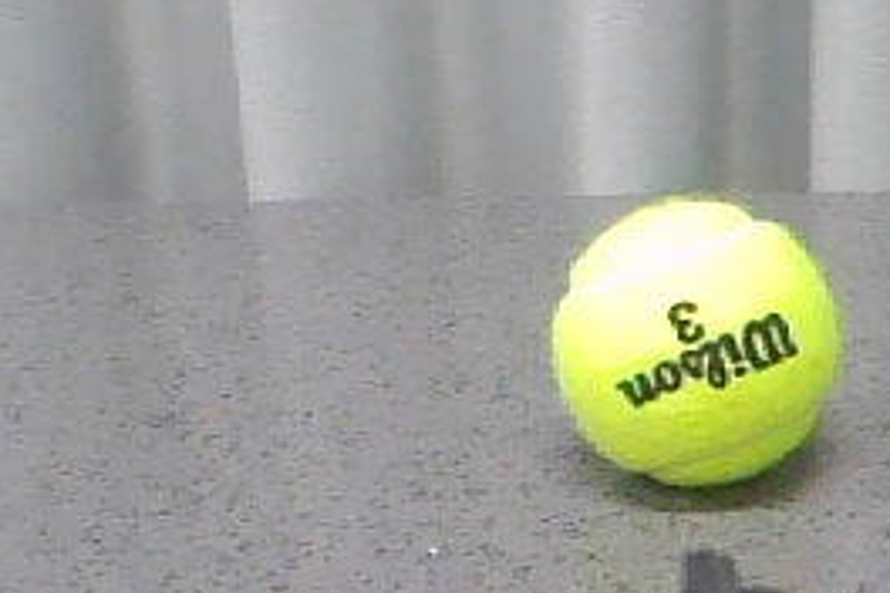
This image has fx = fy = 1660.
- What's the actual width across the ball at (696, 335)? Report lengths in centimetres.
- Maybe 6.4 cm.
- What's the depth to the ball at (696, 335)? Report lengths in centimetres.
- Its depth is about 35.8 cm.
